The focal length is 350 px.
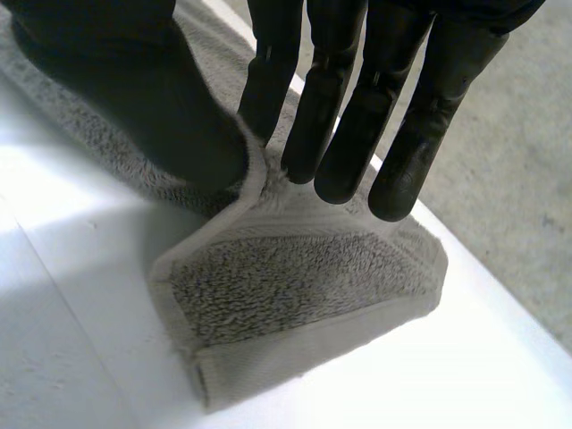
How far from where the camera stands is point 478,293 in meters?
0.431

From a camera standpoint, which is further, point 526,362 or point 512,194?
point 512,194

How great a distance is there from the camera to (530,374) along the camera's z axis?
36.5cm

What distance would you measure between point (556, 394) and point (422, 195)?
0.303 metres

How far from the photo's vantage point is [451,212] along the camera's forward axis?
1.807 feet

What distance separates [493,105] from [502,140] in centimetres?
5.3

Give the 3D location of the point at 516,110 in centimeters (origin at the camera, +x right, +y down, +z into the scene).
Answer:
(32.7, -14.2, 48.9)

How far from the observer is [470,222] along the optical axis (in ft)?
1.770

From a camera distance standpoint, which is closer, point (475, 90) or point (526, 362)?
point (526, 362)

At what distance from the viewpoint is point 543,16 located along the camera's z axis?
0.460m

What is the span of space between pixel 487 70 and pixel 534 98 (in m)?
0.073

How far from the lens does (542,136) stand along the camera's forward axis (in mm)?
479

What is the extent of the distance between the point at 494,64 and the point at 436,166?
0.160m

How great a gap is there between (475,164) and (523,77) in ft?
0.425

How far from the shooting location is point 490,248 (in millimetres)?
532

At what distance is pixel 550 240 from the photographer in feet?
1.614

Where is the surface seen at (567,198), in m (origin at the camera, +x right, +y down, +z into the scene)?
(0.388, -0.017, 0.476)

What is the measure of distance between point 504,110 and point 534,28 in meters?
0.108

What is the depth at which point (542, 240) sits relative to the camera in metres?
0.497

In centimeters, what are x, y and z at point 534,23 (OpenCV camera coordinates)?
(33.6, -25.1, 46.5)
